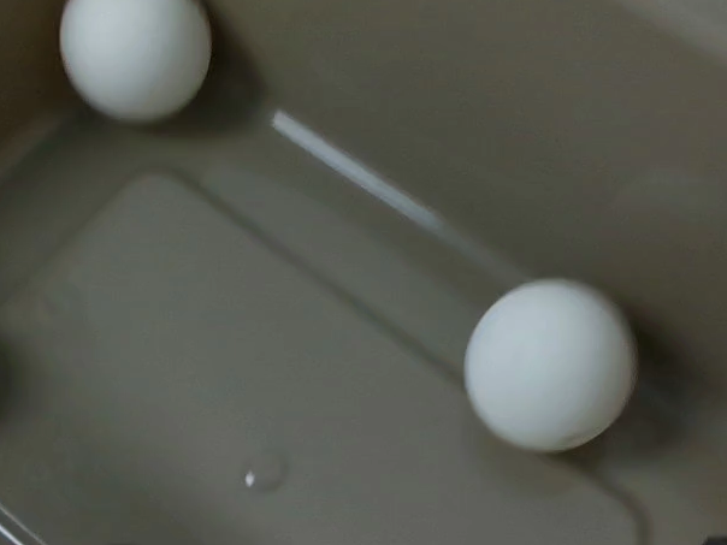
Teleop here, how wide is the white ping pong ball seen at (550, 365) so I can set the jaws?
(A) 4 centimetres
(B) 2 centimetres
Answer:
(A) 4 centimetres
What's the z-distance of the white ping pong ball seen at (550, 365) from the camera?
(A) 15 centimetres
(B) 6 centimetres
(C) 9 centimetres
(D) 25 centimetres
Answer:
(D) 25 centimetres
